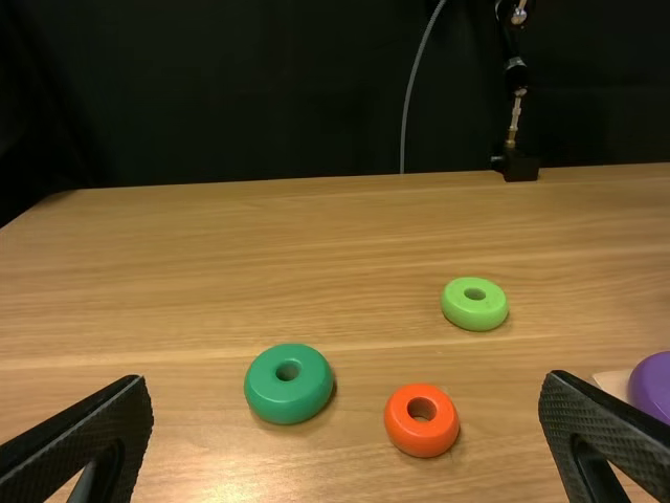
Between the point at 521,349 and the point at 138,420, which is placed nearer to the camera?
the point at 138,420

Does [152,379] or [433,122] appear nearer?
[152,379]

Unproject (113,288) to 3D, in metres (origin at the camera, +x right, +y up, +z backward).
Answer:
(-0.214, -0.037, -0.387)

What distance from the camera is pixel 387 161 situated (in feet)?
2.349

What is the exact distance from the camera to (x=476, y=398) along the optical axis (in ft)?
0.876

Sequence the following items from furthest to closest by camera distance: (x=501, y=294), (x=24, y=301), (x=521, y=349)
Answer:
(x=24, y=301)
(x=501, y=294)
(x=521, y=349)

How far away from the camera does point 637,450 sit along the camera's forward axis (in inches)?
2.32

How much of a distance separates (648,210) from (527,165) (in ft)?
0.503

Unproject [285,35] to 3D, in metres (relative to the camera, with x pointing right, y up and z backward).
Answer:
(-0.080, 0.321, -0.610)

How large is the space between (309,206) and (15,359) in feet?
1.091

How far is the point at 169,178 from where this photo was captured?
2.364ft

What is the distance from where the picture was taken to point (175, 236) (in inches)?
18.57

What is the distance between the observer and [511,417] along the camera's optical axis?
0.254 meters

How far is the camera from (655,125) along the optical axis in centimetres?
72.2

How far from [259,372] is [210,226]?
0.267 metres

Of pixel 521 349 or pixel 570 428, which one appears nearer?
pixel 570 428

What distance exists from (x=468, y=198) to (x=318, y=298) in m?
0.274

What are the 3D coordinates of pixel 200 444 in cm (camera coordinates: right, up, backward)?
(-8.3, -11.8, -24.4)

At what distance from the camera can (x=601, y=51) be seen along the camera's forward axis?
2.180 feet

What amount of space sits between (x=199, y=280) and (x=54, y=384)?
0.466 feet

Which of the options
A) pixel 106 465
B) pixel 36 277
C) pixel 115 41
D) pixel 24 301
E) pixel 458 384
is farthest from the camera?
pixel 115 41

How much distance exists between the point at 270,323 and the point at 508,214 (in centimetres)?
31.8

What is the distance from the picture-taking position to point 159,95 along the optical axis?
649mm
